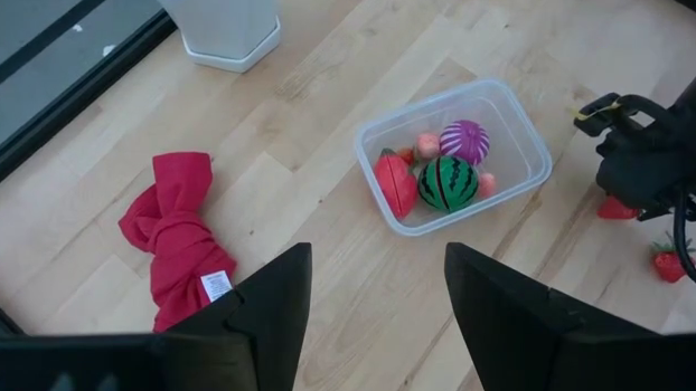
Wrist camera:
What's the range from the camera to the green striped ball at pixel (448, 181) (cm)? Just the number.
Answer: 36.5
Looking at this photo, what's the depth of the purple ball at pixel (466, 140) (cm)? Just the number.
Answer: 39.6
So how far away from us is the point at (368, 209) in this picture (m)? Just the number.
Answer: 0.417
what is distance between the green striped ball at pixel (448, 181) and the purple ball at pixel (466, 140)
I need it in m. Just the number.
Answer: 0.063
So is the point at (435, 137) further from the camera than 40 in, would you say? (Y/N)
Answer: N
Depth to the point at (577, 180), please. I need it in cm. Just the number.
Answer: 43.2
